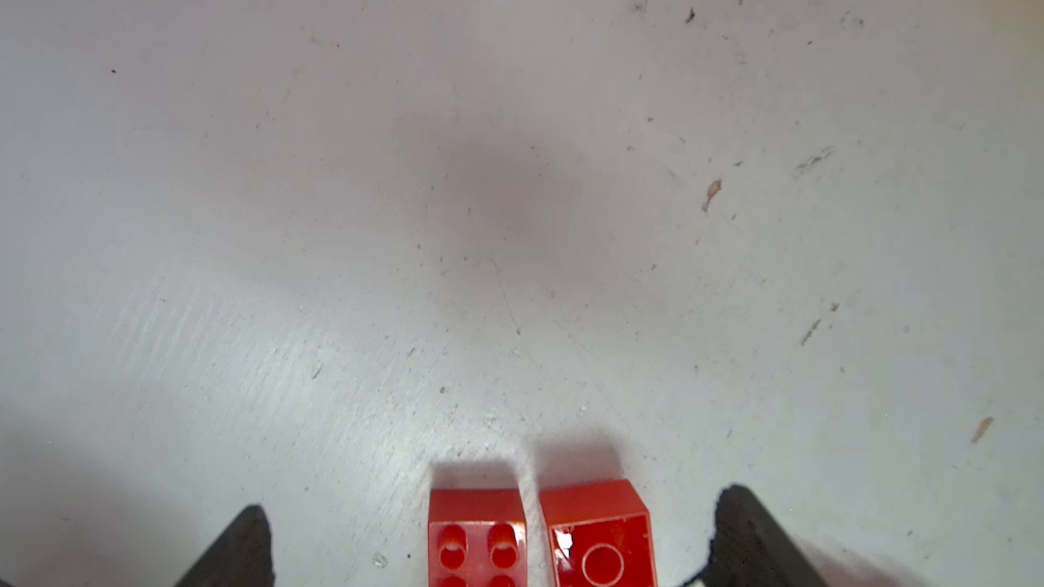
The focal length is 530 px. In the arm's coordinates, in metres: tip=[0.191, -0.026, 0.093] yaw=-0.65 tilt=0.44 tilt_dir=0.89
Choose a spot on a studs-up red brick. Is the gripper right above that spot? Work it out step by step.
Studs-up red brick: at (476, 521)
Spot straight below the gripper: (439, 389)
Gap right in the image ≈ 0.012 m
Gap up in the image ≈ -0.035 m
Image right, in the arm's axes = (cos(yaw), sin(yaw)) = (cos(-0.65), sin(-0.65)) = (0.796, -0.605)
Image up, in the arm's axes = (-sin(yaw), cos(yaw)) = (0.605, 0.796)
Move = gap right × image right + gap up × image up = 0.012 × (0.796, -0.605) + (-0.035) × (0.605, 0.796) = (-0.012, -0.035) m
Target = tip + move = (0.191, -0.026) + (-0.012, -0.035) = (0.179, -0.061) m
Distance to move = √((-0.012)² + (-0.035)²) = 0.037 m
Lined up (within 0.02 m)? 0.037 ≥ 0.02, so no
